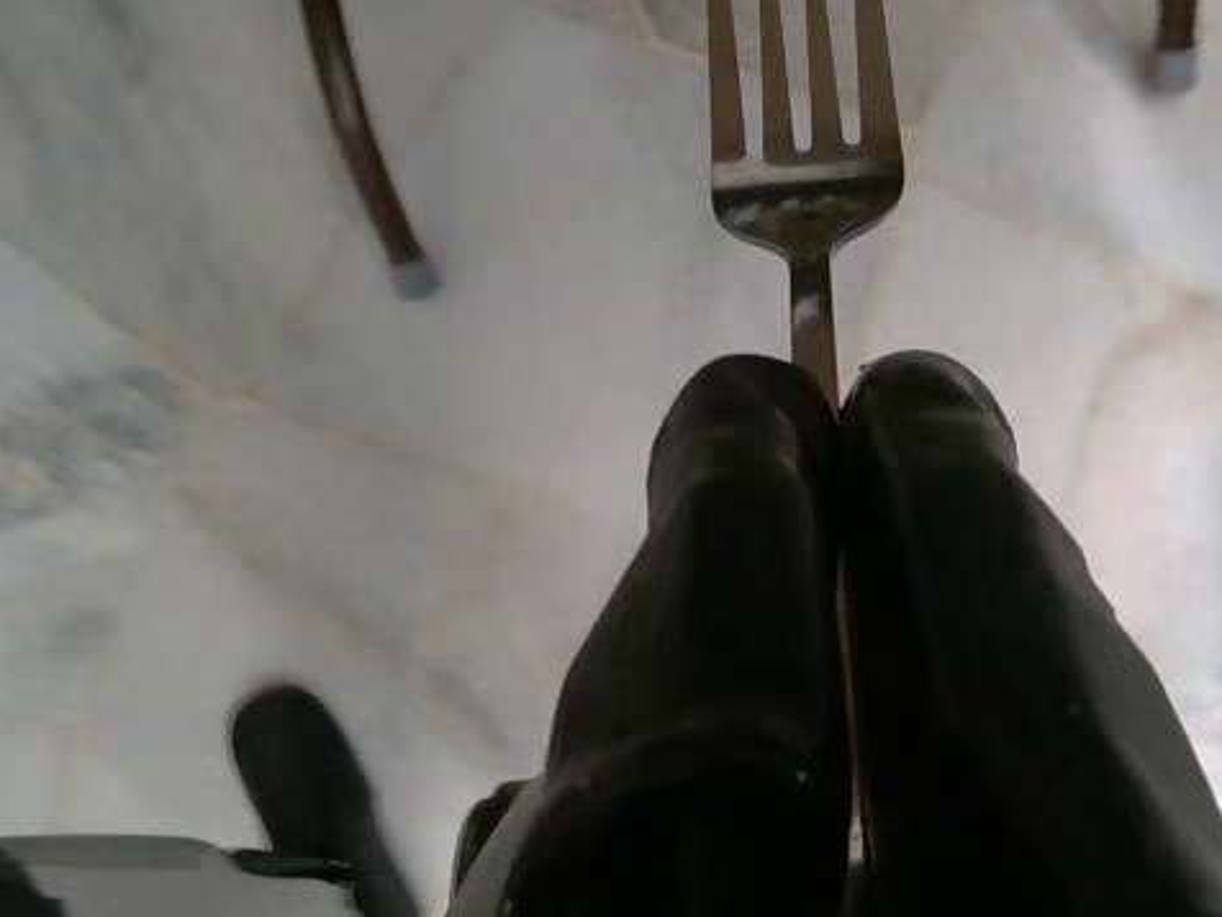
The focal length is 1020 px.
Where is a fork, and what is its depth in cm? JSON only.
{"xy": [794, 201], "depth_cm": 11.7}
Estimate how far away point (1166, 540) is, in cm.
58.3
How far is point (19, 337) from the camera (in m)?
0.620
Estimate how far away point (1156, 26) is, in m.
0.564
